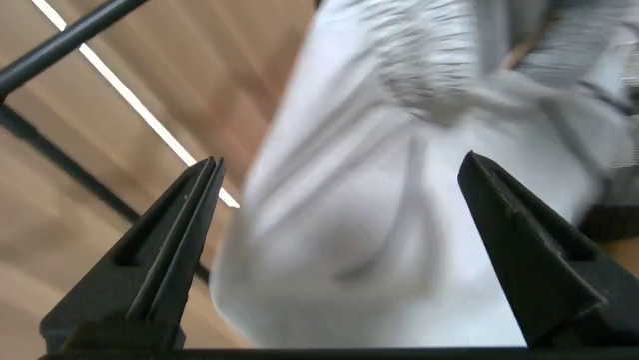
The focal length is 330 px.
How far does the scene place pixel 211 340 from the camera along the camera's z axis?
107.6 cm

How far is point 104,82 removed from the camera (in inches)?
23.49

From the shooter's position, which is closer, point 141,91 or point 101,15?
point 101,15

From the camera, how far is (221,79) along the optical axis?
0.699 m

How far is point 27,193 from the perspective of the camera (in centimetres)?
61.5

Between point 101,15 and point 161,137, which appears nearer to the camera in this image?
point 101,15

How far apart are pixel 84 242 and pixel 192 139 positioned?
0.343m

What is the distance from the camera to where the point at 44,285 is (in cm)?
68.9

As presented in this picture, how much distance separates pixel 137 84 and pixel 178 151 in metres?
0.168

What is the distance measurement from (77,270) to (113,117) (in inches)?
14.71

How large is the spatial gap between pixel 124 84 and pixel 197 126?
0.157 meters

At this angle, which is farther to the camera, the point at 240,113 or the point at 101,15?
the point at 240,113

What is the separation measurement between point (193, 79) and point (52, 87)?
0.791 feet

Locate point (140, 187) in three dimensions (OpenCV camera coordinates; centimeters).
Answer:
(-41.3, 1.8, 75.6)

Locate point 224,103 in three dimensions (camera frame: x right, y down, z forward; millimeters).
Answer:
(-208, -172, 729)

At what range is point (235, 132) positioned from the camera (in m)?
0.776

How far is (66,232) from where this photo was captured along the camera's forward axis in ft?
2.285

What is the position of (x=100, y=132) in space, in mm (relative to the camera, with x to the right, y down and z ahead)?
(-438, -96, 651)

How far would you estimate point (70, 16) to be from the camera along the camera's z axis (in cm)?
51.2

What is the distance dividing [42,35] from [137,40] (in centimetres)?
13.5

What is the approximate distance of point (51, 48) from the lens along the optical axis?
0.399m
